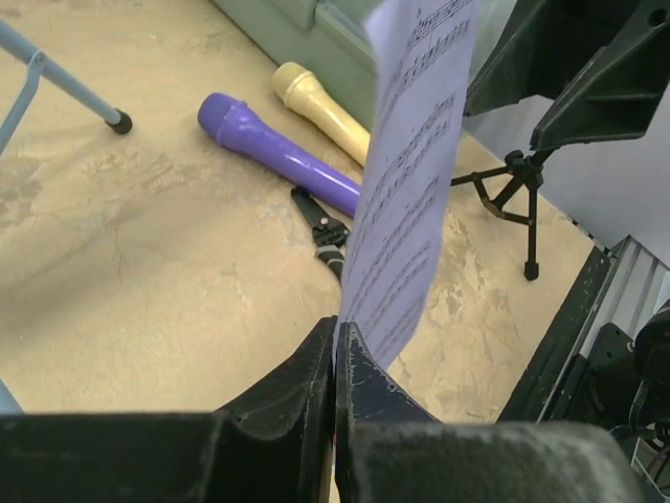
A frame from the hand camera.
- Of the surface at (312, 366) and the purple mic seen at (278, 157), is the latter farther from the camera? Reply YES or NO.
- YES.
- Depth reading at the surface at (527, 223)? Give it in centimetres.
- 50.8 centimetres.
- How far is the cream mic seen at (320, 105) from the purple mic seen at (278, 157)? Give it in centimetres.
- 10.3 centimetres.
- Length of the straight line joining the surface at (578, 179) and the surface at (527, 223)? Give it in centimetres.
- 20.1 centimetres.
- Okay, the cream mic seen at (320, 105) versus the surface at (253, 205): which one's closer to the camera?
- The surface at (253, 205).
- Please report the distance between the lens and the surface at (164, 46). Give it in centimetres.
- 54.2 centimetres.
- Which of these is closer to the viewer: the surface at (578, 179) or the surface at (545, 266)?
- The surface at (545, 266).
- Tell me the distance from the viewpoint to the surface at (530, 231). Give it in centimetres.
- 50.4 centimetres.
